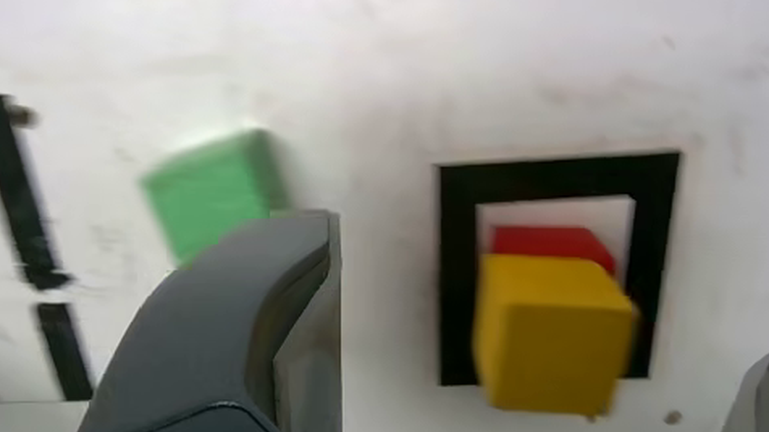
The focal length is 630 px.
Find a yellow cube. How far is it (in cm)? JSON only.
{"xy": [553, 327], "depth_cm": 20.8}
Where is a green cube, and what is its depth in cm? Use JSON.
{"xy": [222, 183], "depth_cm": 22.3}
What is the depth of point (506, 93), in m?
0.241
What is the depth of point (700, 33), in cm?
22.6
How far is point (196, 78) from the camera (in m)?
0.248
